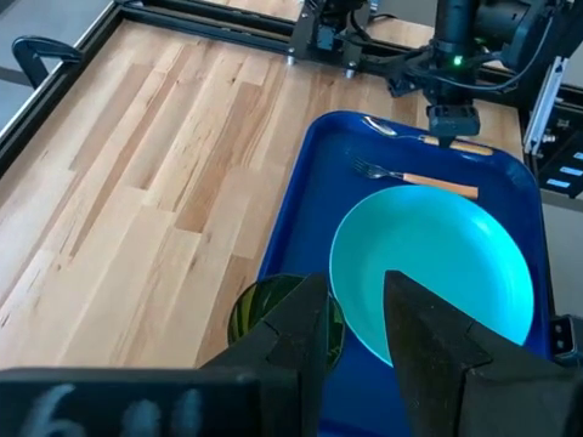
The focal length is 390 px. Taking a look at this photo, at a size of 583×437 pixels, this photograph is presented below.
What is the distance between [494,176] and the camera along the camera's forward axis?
1.959ft

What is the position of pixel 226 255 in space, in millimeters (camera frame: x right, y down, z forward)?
(-81, 47, 507)

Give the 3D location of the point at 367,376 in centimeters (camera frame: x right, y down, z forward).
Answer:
(8.6, 18.0, 43.8)

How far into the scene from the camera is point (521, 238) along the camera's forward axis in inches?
21.26

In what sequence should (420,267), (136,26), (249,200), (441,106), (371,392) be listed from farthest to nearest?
(136,26) > (249,200) > (420,267) > (441,106) > (371,392)

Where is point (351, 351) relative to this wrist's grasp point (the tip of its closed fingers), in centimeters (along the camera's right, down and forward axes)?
(5.1, 13.5, 34.4)

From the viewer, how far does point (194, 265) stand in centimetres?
49.9

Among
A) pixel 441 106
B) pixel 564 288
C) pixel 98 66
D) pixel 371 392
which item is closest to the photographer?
pixel 371 392

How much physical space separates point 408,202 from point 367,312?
165 millimetres

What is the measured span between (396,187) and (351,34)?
1.033ft

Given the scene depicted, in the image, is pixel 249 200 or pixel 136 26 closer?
pixel 249 200

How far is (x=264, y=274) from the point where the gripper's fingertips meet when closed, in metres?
0.37

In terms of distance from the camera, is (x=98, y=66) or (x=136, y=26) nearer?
(x=98, y=66)

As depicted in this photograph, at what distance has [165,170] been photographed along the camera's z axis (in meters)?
0.57

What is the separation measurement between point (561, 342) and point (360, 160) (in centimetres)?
35.6

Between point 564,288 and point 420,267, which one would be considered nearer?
point 420,267

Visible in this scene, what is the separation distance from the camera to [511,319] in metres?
0.45

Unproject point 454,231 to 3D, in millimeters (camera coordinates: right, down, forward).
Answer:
(226, 18, 527)

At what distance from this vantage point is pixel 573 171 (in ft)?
2.50

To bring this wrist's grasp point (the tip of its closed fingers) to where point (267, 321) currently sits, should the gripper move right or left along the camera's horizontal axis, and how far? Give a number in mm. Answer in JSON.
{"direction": "left", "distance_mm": 24}

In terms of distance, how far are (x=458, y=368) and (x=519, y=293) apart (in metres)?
0.48

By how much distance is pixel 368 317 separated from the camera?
46.2 cm

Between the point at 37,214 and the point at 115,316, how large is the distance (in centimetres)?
17.9

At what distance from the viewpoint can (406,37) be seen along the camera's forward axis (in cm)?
75.6

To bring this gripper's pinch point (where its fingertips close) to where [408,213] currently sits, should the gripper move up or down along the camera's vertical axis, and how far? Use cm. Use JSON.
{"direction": "up", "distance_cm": 2.7}

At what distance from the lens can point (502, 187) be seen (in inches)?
23.09

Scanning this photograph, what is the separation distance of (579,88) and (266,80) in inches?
23.08
